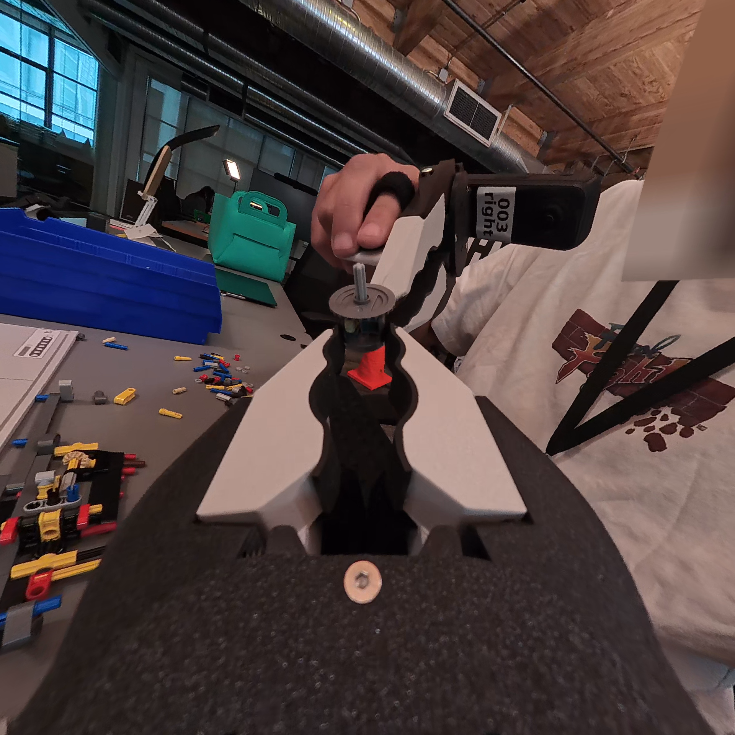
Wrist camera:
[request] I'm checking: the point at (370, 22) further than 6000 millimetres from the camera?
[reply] No.
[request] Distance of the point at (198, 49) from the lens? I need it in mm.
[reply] 4494 millimetres.
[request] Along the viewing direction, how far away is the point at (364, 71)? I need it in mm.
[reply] 3014 millimetres.
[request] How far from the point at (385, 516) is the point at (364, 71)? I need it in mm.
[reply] 4084 millimetres.
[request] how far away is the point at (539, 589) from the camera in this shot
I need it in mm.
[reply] 49 millimetres.
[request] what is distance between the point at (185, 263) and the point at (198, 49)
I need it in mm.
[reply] 6264 millimetres.
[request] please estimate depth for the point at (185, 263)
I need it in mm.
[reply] 602 millimetres.
